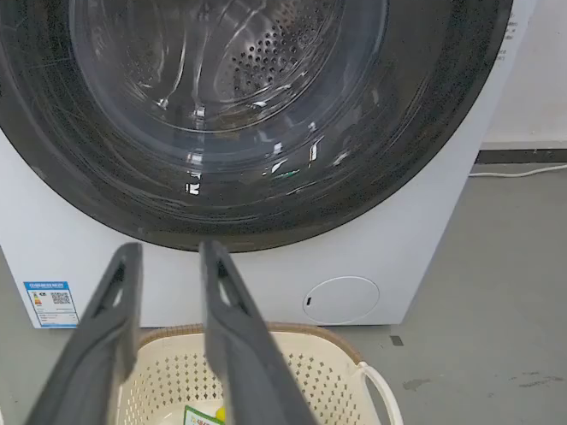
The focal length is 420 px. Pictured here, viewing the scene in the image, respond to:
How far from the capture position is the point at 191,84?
470 mm

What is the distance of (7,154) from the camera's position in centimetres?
43.3

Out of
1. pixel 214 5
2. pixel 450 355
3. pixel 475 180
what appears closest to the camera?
pixel 214 5

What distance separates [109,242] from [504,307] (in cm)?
70.4

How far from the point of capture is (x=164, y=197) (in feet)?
1.555

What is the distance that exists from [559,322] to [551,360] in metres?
0.096

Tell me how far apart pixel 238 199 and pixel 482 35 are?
10.85 inches

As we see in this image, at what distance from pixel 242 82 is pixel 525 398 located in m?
0.619

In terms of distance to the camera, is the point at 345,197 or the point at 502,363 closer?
the point at 345,197

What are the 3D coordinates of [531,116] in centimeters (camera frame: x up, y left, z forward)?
(23.6, -60.3, 119.4)

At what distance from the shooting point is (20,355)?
0.604m

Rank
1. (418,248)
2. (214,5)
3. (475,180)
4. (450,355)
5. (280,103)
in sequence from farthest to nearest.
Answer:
1. (475,180)
2. (450,355)
3. (418,248)
4. (280,103)
5. (214,5)

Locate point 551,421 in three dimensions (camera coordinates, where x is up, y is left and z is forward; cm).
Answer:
(-29.8, -37.5, 66.3)

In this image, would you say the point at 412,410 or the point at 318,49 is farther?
the point at 412,410

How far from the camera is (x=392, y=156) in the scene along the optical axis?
0.478 m

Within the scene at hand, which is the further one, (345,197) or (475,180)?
(475,180)

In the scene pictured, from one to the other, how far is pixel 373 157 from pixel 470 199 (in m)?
0.729

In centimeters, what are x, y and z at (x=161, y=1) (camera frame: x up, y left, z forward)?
(21.5, 12.2, 41.3)

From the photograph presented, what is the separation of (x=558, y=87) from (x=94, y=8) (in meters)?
1.138

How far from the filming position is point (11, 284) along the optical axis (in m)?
0.722

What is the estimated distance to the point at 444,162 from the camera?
0.546 metres

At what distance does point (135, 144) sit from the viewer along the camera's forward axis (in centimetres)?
46.7

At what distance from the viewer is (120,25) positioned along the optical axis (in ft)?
1.351
